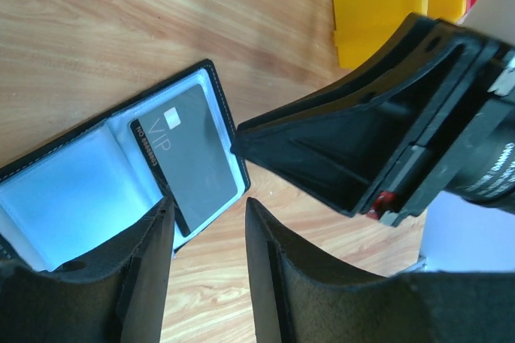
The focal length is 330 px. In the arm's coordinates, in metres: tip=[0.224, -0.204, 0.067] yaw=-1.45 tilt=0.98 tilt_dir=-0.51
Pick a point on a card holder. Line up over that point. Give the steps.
Card holder: at (165, 169)
Spot straight below the gripper: (150, 185)
Gap right in the picture ~ 0.010 m
Gap up in the picture ~ 0.008 m
Picture right, in the arm's axes = (cos(yaw), sin(yaw)) = (cos(-1.45), sin(-1.45)) = (0.121, -0.993)
Picture up, in the arm's axes = (-sin(yaw), cos(yaw)) = (0.993, 0.121)
Move = gap right * picture right + gap up * picture up = 0.010 * (0.121, -0.993) + 0.008 * (0.993, 0.121) = (0.009, -0.009) m
New position = tip + move = (0.224, -0.204) + (0.009, -0.009) = (0.233, -0.213) m
Length of the move = sqrt(0.009**2 + (-0.009)**2) = 0.013 m
Lined up already (within 0.02 m)? 0.013 < 0.02, so yes
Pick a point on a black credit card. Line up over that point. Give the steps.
Black credit card: at (174, 130)
Spot straight below the gripper: (150, 185)
Gap right in the picture ~ 0.016 m
Gap up in the picture ~ 0.030 m
Picture right, in the arm's axes = (cos(yaw), sin(yaw)) = (cos(-1.45), sin(-1.45)) = (0.121, -0.993)
Picture up, in the arm's axes = (-sin(yaw), cos(yaw)) = (0.993, 0.121)
Move = gap right * picture right + gap up * picture up = 0.016 * (0.121, -0.993) + 0.030 * (0.993, 0.121) = (0.032, -0.012) m
New position = tip + move = (0.224, -0.204) + (0.032, -0.012) = (0.256, -0.216) m
Length of the move = sqrt(0.032**2 + (-0.012)**2) = 0.034 m
Lined up already (within 0.02 m)? 0.034 >= 0.02, so no
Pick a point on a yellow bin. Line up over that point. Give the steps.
Yellow bin: at (373, 4)
Spot straight below the gripper: (150, 185)
Gap right in the picture ~ 0.196 m
Gap up in the picture ~ 0.132 m
Picture right, in the arm's axes = (cos(yaw), sin(yaw)) = (cos(-1.45), sin(-1.45)) = (0.121, -0.993)
Picture up, in the arm's axes = (-sin(yaw), cos(yaw)) = (0.993, 0.121)
Move = gap right * picture right + gap up * picture up = 0.196 * (0.121, -0.993) + 0.132 * (0.993, 0.121) = (0.155, -0.179) m
New position = tip + move = (0.224, -0.204) + (0.155, -0.179) = (0.379, -0.383) m
Length of the move = sqrt(0.155**2 + (-0.179)**2) = 0.237 m
Lined up already (within 0.02 m)? 0.237 >= 0.02, so no
